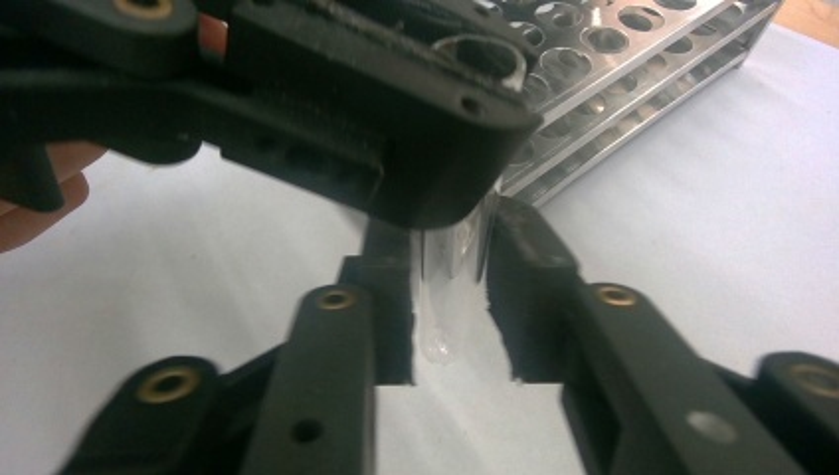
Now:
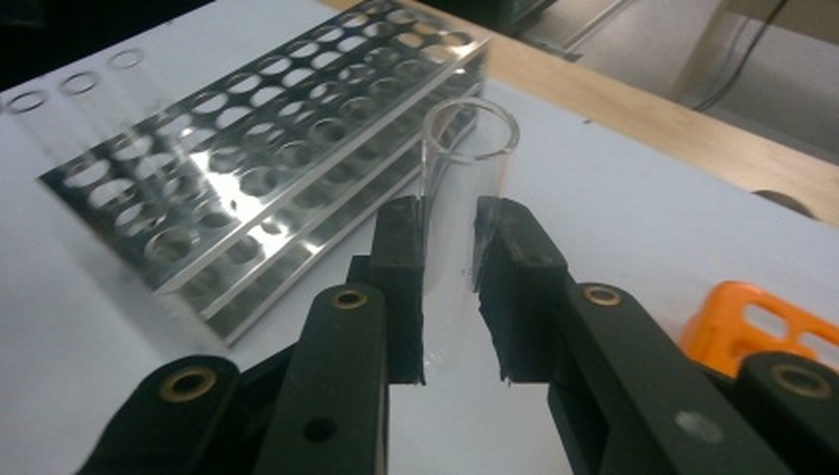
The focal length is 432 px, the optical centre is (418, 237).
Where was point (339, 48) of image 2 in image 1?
out of view
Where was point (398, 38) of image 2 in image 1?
out of view
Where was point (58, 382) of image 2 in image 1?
[278, 269]
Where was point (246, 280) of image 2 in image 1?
[519, 185]
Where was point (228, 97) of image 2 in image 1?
out of view
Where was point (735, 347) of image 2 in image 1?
out of view
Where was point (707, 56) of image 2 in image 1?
out of view
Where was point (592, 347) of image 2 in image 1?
on the gripper
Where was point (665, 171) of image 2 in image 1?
out of view
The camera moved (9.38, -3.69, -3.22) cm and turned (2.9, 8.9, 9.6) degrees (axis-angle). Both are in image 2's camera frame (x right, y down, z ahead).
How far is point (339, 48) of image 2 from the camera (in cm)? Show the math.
Same point in image 1: out of view, so can't triangulate
Estimated depth: about 27.0 cm
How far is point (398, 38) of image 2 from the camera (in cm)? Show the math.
Same point in image 1: out of view, so can't triangulate
Estimated depth: about 27.7 cm
